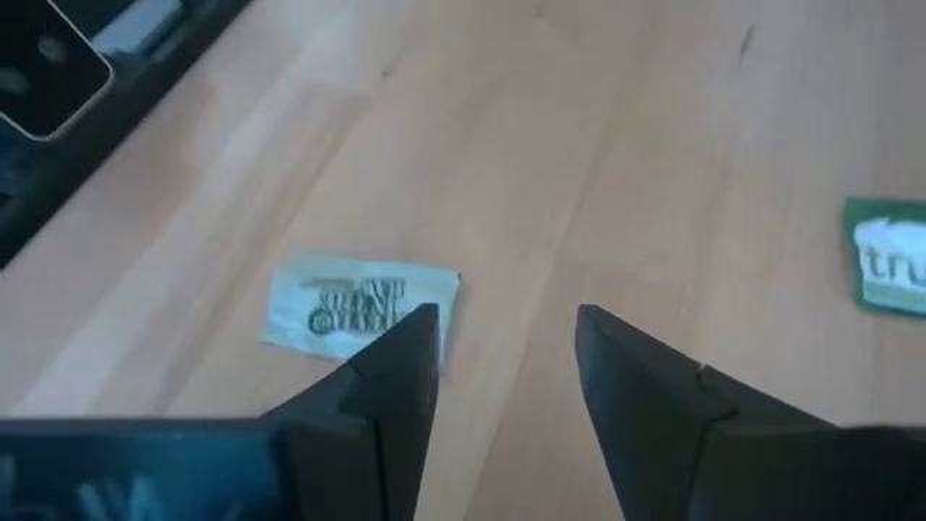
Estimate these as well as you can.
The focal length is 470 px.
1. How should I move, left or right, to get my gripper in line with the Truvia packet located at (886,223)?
Right.
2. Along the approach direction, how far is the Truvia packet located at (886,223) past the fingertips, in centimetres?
5.0 cm.
